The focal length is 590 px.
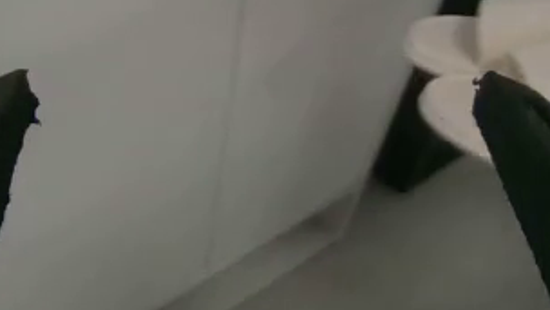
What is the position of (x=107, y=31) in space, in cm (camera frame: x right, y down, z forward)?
(-10.1, -7.4, 34.2)

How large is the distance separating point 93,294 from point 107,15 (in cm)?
31.1

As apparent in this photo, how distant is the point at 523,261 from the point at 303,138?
55.8 cm

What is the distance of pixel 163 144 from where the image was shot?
46.6 cm

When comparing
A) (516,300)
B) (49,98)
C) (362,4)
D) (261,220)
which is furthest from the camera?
(516,300)

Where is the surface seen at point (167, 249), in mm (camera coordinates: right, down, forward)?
(-112, 95, 599)

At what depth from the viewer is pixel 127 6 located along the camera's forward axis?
1.117ft

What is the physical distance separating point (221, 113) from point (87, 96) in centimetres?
14.7

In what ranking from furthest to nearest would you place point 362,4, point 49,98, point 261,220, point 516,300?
point 516,300 → point 261,220 → point 362,4 → point 49,98

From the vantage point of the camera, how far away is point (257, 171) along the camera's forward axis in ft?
2.010

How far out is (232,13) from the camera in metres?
0.419

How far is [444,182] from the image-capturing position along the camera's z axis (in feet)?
3.469

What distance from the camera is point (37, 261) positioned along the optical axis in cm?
44.6

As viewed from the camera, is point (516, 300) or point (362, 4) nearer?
point (362, 4)

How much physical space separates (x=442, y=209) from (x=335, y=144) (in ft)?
1.289

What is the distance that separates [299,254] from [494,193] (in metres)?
0.390

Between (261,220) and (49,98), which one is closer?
(49,98)

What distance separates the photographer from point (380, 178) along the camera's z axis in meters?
1.033

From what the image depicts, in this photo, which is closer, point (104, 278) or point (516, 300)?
point (104, 278)

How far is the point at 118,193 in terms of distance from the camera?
466 mm

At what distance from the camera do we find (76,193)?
42.5 cm

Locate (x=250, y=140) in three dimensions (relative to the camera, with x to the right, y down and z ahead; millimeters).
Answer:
(-25, -14, 556)

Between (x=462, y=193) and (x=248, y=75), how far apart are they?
678 mm
